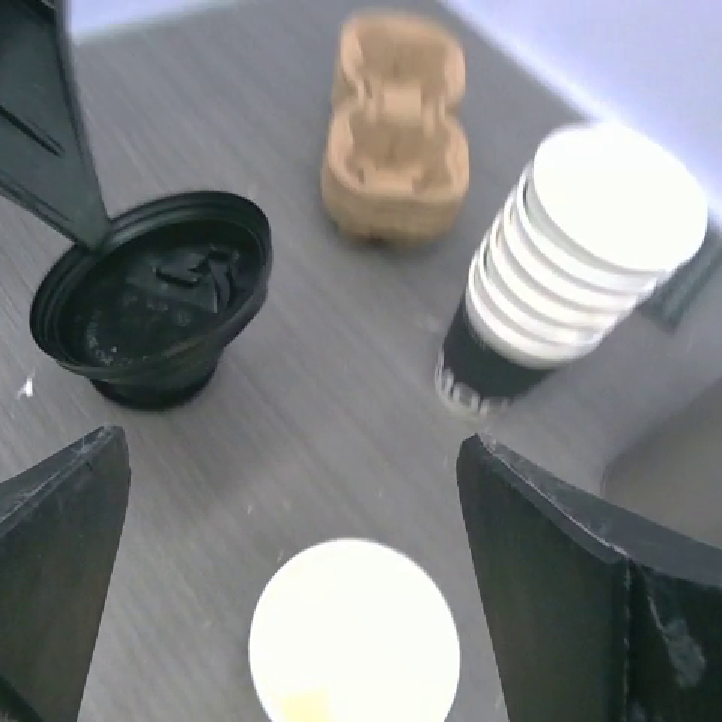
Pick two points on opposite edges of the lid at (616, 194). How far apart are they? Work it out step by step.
Physical size ≈ 8.9 cm
Opposite edges: (542, 145), (697, 248)
Apparent size = √((697 − 542)² + (248 − 145)²) = 186 px
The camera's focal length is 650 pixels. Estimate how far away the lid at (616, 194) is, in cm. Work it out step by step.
Depth = focal length × physical size ÷ apparent size = 650 × 8.9 ÷ 186 = 31.1 cm
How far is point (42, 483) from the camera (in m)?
0.108
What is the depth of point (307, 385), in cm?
46.1
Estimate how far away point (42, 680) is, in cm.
10.2
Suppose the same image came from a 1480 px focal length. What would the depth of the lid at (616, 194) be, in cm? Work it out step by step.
Depth = focal length × physical size ÷ apparent size = 1480 × 8.9 ÷ 186 = 70.8 cm
